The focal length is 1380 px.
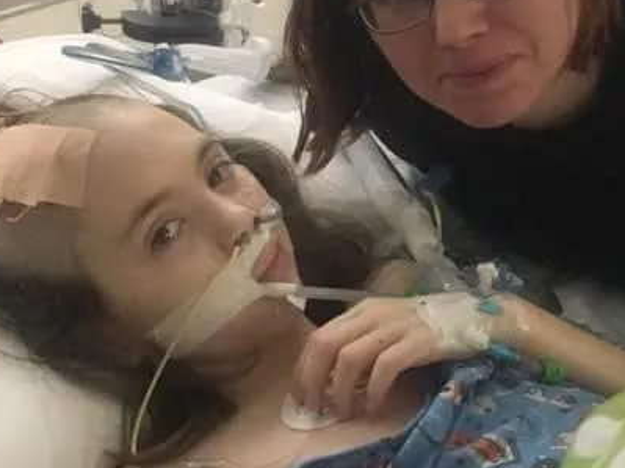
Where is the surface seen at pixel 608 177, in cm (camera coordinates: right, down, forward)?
(30, -6, 136)

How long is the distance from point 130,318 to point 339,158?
39 cm

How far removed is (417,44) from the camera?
1209 mm

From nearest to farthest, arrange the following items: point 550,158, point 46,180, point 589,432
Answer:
1. point 589,432
2. point 46,180
3. point 550,158

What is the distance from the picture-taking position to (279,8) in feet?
9.35

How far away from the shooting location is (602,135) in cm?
132

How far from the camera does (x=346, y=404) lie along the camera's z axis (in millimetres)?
1163

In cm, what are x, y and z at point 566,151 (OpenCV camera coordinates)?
(25, -8, 135)

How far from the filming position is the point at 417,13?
1193 mm

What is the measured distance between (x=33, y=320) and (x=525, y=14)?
50cm

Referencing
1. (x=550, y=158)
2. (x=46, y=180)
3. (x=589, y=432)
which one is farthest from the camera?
(x=550, y=158)

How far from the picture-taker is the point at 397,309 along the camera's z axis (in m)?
1.19

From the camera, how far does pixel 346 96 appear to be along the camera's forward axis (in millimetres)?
1388

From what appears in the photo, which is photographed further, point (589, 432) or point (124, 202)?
point (124, 202)

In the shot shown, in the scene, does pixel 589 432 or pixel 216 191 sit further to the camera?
pixel 216 191

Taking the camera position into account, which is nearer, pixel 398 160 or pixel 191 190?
pixel 191 190

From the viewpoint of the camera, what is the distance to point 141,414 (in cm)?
118

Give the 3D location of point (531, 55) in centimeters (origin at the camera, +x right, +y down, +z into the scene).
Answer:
(19, -16, 120)

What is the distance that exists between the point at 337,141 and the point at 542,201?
0.73 feet

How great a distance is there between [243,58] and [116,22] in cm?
30

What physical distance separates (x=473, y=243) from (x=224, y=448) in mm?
418

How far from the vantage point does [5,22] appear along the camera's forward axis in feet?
8.52

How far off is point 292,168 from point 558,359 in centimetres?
37
